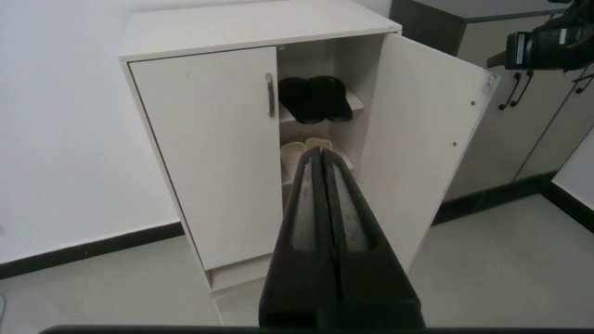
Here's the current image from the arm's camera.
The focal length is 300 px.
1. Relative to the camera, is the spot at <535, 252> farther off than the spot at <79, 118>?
yes
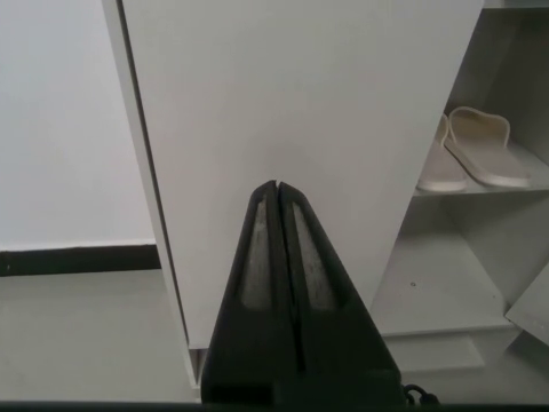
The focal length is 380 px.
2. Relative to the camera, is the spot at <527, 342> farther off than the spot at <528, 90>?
yes
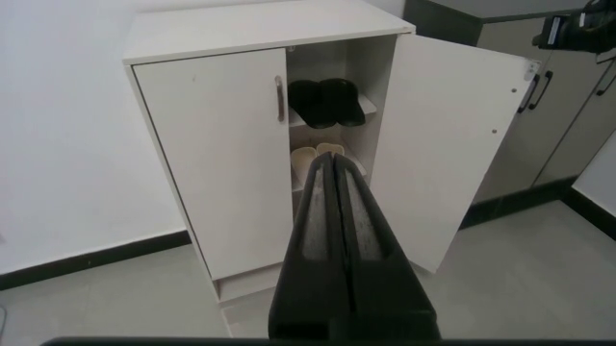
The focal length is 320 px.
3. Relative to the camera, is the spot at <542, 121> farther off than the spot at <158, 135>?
yes
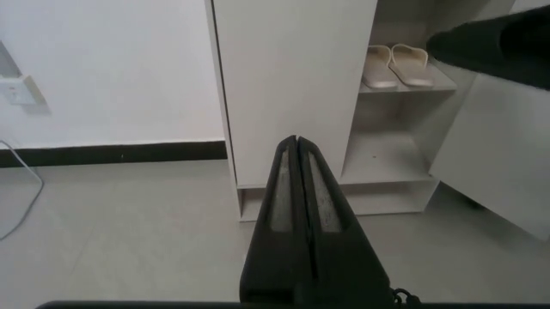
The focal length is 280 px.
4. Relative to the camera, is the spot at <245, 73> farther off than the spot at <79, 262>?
no
